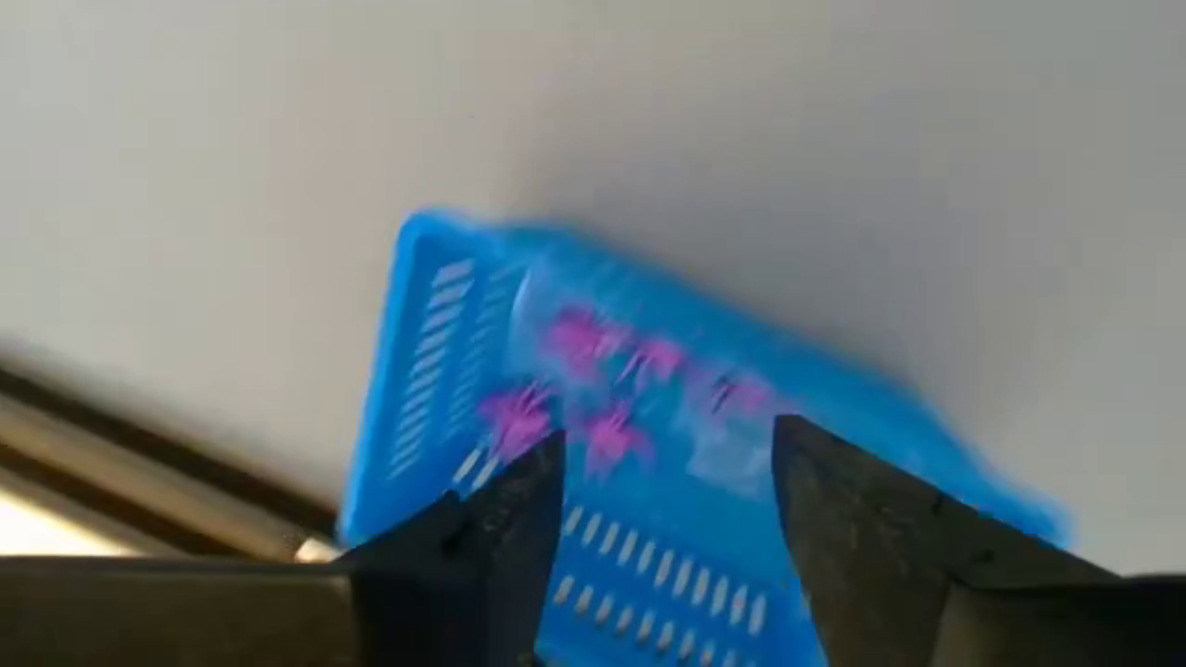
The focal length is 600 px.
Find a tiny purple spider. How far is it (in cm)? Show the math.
Pixel: (586, 339)
Edge pixels: (555, 323), (607, 355)
Span in the image = sqrt((607 - 555)^2 + (355 - 323)^2) = 61 px
Real span: about 2.0 cm
Distance = focal length * real span / span in the image = 600 * 2.0 / 61 = 19.7 cm
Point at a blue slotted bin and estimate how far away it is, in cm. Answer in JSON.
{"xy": [673, 590], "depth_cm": 21.2}
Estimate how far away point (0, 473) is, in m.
0.319
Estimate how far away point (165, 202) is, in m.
0.226
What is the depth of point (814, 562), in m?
0.087
